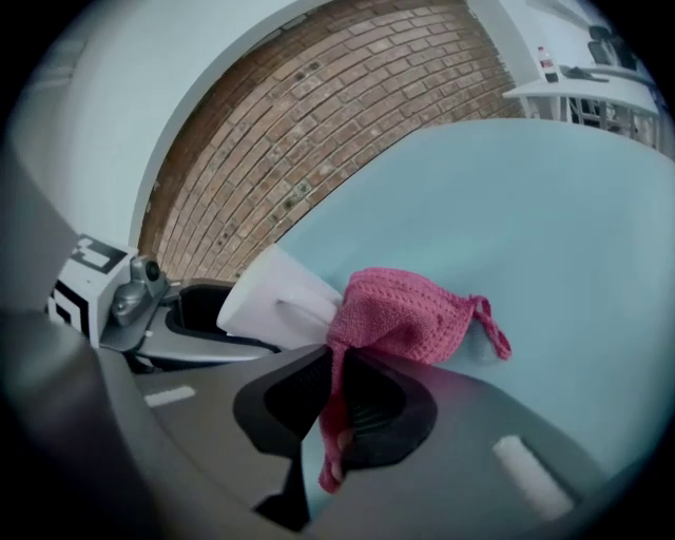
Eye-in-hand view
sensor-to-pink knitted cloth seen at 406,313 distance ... 0.094 m.
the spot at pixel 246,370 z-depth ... 0.056 m.
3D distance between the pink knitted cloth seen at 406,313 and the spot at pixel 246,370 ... 0.092 m.
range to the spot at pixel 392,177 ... 0.302 m.
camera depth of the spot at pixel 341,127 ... 0.473 m.
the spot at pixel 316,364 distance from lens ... 0.081 m.
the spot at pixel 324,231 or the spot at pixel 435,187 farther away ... The spot at pixel 324,231.
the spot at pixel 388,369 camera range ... 0.068 m.
